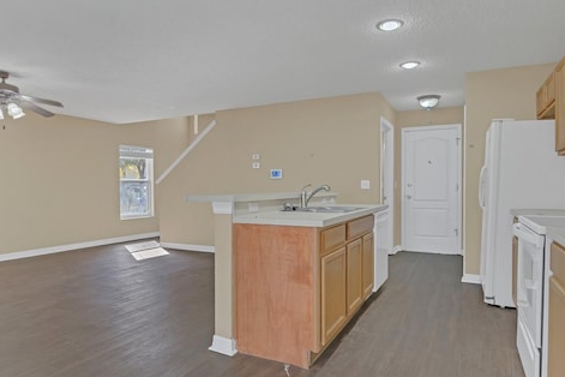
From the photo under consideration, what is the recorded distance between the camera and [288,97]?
17.9 ft

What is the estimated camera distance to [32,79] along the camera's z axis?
14.7 ft

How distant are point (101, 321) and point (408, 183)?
4.89 meters

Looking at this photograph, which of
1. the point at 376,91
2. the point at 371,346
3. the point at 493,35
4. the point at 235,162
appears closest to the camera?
the point at 371,346

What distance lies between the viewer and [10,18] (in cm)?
296

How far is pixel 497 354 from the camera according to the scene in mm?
2301

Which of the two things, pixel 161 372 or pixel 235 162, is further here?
pixel 235 162

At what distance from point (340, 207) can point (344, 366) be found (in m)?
1.77

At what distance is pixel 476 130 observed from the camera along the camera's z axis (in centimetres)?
410

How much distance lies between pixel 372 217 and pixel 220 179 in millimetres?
3557

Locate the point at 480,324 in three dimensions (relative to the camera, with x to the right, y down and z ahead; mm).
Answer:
(1594, 1096, 2822)

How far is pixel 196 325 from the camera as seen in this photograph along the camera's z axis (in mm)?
2907

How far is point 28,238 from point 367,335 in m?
6.00

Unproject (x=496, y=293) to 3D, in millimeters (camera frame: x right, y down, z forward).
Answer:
(1946, 957, 3208)

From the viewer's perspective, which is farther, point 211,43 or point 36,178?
point 36,178

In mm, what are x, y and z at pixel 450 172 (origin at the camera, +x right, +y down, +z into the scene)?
(2689, -250, 5787)

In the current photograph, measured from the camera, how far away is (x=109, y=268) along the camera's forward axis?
16.7ft

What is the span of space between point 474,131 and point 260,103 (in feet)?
10.2

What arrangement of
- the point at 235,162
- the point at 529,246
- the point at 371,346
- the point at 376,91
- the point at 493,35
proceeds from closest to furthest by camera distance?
the point at 529,246 → the point at 371,346 → the point at 493,35 → the point at 376,91 → the point at 235,162

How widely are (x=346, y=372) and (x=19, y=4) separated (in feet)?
10.9

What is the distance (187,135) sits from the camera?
851 cm

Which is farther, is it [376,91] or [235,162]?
[235,162]

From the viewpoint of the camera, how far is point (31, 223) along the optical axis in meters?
6.23
